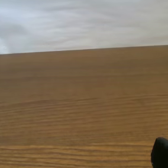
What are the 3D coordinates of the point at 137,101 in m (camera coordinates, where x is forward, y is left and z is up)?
(0.405, -0.107, -0.036)

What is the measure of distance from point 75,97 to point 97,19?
0.28 m

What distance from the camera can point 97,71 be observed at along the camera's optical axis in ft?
1.66

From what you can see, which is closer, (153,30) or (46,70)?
(46,70)

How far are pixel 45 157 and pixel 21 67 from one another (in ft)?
1.03

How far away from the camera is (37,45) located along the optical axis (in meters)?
0.61

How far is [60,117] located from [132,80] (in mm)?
205

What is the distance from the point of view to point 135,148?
1.004 ft

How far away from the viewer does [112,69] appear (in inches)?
20.38

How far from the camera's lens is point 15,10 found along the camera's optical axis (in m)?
0.55

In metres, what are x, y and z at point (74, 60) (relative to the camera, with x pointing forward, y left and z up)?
(0.565, 0.030, 0.068)

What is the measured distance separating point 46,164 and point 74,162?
1.58 inches

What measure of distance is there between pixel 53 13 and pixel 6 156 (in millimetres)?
425

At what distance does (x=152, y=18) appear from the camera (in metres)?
0.59

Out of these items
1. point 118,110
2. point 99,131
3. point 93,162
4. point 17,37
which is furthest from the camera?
point 17,37

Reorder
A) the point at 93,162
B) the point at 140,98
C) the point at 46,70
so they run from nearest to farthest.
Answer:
the point at 93,162
the point at 140,98
the point at 46,70

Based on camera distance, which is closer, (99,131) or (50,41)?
(99,131)

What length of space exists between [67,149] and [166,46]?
0.49m

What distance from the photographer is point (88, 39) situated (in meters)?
0.61

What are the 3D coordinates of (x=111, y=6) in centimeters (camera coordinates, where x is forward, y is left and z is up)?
(56.7, -7.6, 21.9)

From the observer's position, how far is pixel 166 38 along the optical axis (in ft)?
2.08

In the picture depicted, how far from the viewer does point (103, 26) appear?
59.6 centimetres
